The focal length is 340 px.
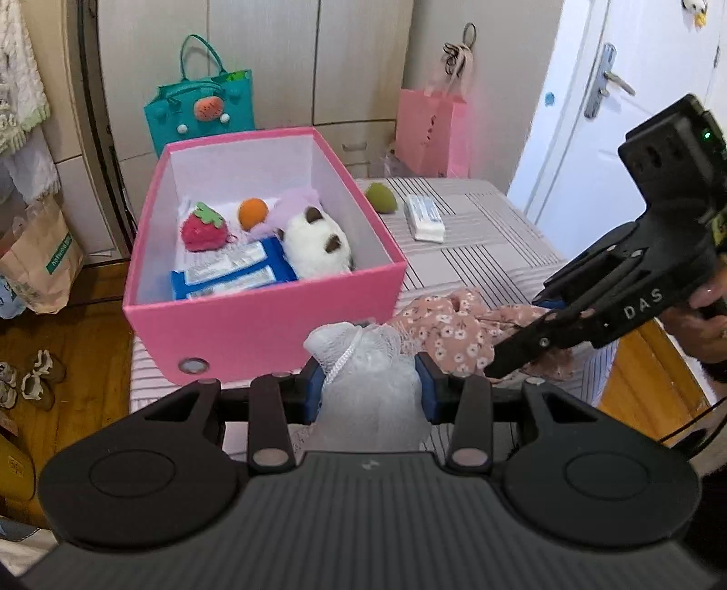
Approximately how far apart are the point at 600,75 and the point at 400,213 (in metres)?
0.677

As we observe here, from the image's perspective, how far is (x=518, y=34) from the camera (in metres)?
0.602

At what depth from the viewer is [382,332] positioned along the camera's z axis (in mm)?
152

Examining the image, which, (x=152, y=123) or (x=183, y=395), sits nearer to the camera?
(x=183, y=395)

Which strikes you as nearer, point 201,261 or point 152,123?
point 201,261

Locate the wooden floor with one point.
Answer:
(68, 327)

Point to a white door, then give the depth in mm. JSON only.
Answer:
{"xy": [604, 113], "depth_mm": 666}

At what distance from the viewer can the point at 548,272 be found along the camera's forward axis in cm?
44.2

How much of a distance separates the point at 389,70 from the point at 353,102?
0.185m

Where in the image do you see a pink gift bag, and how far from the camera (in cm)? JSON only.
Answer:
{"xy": [432, 132], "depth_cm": 92.6}

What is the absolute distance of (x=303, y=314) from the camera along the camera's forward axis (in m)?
0.236

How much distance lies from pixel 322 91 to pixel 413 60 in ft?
1.193

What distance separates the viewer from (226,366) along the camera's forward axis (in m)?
0.250

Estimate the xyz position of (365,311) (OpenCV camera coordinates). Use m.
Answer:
(-0.002, 0.023, 0.262)

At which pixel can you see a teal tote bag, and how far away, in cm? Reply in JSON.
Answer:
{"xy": [199, 111], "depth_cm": 71.8}

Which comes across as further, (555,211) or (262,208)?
(555,211)

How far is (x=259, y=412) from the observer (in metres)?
0.082

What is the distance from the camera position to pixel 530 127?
26.41 inches

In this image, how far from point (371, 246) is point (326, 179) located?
0.148 meters

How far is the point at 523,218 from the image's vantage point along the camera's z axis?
1.792 feet

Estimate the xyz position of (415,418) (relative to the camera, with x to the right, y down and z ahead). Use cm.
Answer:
(1.9, 5.4, 12.5)
